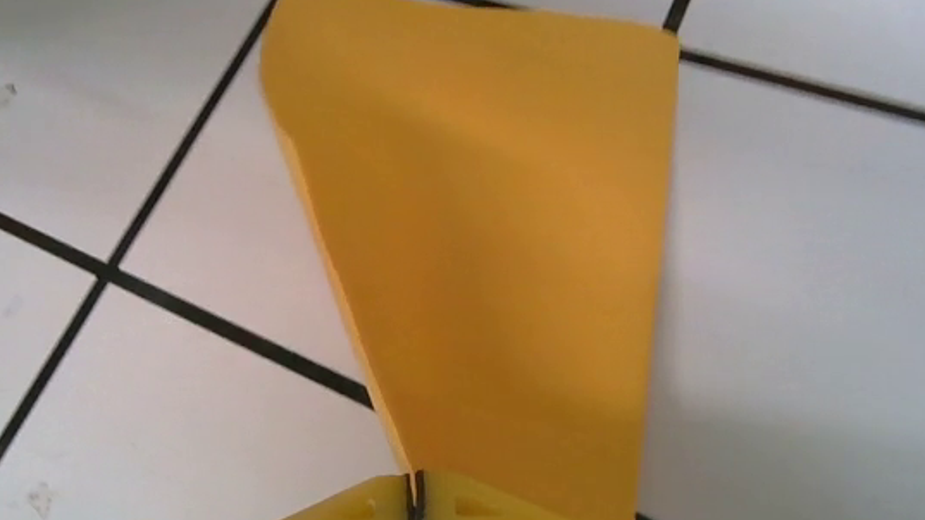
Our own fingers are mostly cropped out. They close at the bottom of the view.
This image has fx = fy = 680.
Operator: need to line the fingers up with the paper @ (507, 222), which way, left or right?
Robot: For the paper @ (507, 222), it's right.
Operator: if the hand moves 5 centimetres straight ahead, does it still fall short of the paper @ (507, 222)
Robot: yep
